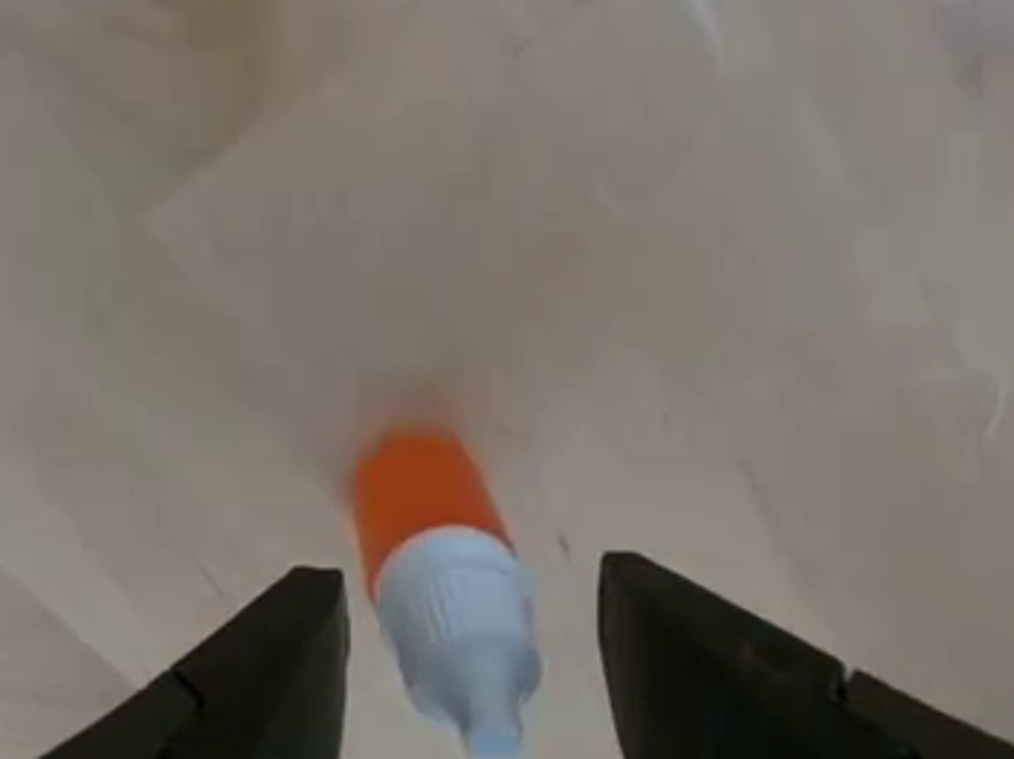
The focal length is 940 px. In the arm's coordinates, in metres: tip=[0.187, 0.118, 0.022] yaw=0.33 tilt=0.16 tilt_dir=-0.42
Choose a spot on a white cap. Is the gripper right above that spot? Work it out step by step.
White cap: at (459, 615)
Spot straight below the gripper: (475, 586)
Offset right in the picture ≈ -0.003 m
Offset up in the picture ≈ 0.003 m
Picture right, in the arm's axes = (cos(yaw), sin(yaw)) = (cos(0.33), sin(0.33)) = (0.946, 0.324)
Picture up, in the arm's axes = (-sin(yaw), cos(yaw)) = (-0.324, 0.946)
Move = offset right × picture right + offset up × picture up = -0.003 × (0.946, 0.324) + 0.003 × (-0.324, 0.946) = (-0.004, 0.002) m
Goal = tip + move = (0.187, 0.118) + (-0.004, 0.002) = (0.183, 0.120) m
Length of the move = √((-0.004)² + 0.002²) = 0.004 m
Lined up (within 0.02 m)? 0.004 < 0.02, so yes
